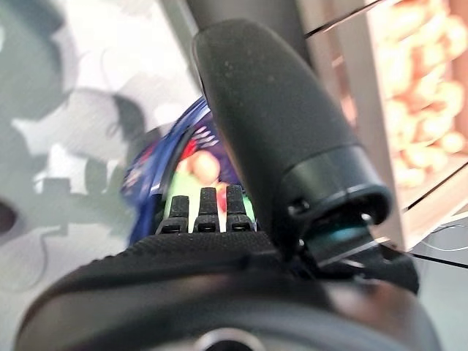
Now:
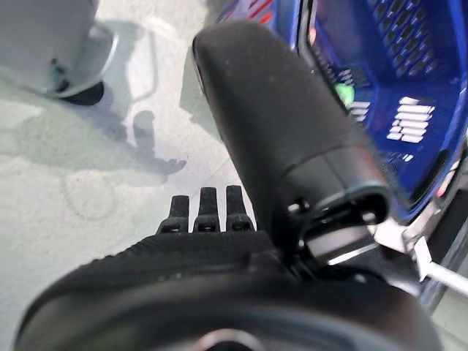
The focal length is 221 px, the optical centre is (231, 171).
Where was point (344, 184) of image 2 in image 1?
on the gripper
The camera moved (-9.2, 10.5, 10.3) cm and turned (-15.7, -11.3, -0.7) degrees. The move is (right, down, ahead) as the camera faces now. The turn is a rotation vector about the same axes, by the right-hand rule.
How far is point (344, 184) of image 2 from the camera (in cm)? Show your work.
Same point in image 1: it moves with the camera, so can't triangulate
Depth ≈ 5.0 cm
